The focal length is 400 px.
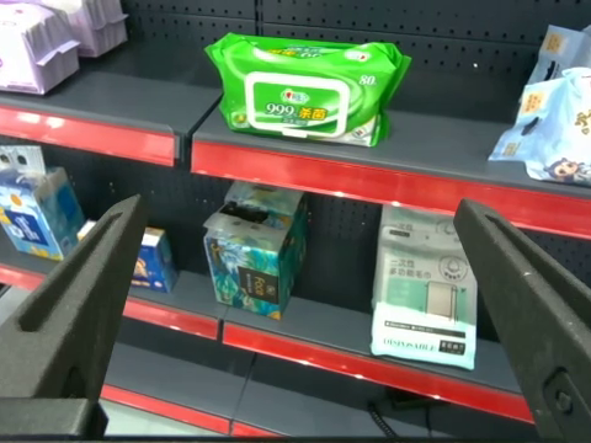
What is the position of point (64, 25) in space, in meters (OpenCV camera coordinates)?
(-0.328, -0.279, 0.558)

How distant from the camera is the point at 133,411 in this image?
0.984 m

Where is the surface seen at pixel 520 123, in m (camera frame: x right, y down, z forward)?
(0.232, -0.101, 0.433)

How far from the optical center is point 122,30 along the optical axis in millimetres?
679

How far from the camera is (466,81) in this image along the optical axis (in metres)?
0.628

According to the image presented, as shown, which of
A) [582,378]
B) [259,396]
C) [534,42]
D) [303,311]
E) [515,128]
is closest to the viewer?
[582,378]

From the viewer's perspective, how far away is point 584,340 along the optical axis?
0.260 feet

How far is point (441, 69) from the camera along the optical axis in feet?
2.125

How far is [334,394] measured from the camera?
100.1 cm

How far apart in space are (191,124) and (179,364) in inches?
28.39

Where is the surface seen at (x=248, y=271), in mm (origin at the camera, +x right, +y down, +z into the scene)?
(-80, 84, 674)

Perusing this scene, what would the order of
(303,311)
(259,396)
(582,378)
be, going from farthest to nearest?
1. (259,396)
2. (303,311)
3. (582,378)

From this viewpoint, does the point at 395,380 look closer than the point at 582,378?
No

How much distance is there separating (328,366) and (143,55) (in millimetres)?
616

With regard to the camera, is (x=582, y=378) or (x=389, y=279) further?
(x=389, y=279)

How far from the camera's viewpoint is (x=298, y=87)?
436 mm

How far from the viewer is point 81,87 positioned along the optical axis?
56.3cm

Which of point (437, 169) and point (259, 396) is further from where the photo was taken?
point (259, 396)

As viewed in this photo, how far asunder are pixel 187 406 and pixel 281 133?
737mm

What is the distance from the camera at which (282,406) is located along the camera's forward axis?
96.8cm

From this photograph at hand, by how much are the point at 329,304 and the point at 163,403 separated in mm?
483

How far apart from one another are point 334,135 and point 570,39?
12.18 inches

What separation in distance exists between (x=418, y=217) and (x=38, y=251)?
2.485 ft
